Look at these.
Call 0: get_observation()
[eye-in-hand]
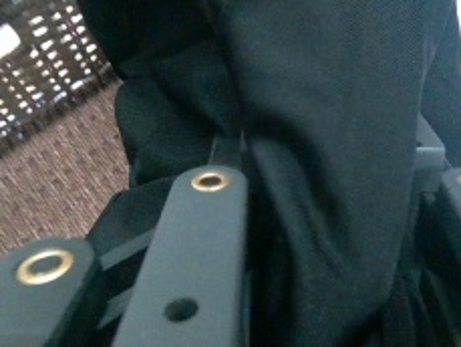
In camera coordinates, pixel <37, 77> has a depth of 13.3 inches.
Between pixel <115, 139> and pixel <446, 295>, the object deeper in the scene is pixel <115, 139>.
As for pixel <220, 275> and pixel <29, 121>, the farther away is pixel <29, 121>.
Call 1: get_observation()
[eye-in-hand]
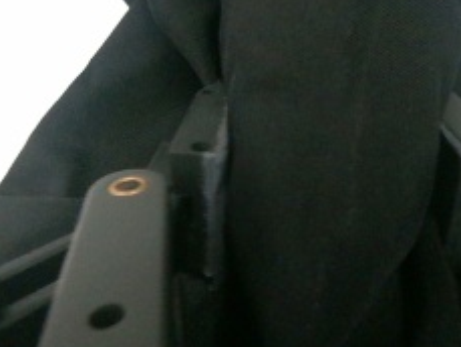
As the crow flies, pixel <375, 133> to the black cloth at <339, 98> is 0.3 inches.
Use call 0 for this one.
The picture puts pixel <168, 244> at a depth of 2.6 inches.
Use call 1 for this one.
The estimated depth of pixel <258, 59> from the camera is 3.0 inches.
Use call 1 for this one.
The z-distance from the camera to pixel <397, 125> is 2.8 inches.
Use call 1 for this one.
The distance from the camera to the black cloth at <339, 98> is 2.8 inches.
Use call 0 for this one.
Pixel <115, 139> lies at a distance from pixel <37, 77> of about 2.8 inches.
